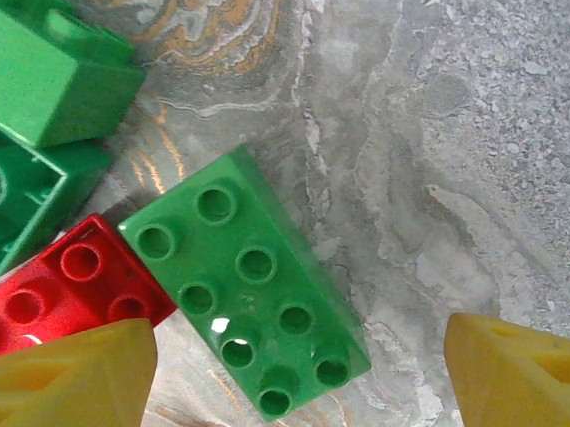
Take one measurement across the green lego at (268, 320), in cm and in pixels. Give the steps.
Real size ≈ 6.2 cm
Endpoints: (179, 185), (318, 395)
Apparent size = √((318 − 179)² + (395 − 185)²) = 252 px
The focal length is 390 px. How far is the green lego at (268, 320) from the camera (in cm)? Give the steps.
Depth = focal length × real size ÷ apparent size = 390 × 6.2 ÷ 252 = 9.6 cm
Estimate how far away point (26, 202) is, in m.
0.093
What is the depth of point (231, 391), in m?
0.120
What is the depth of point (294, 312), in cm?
9.3
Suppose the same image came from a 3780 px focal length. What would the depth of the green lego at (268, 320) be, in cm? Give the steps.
Depth = focal length × real size ÷ apparent size = 3780 × 6.2 ÷ 252 = 93.0 cm
